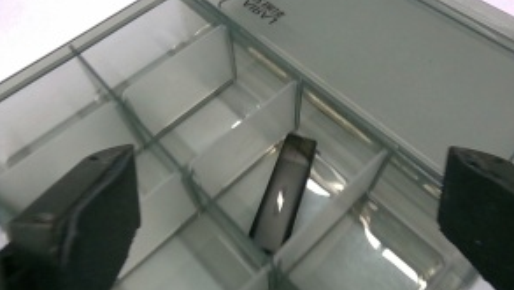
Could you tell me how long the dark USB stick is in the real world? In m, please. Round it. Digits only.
0.06
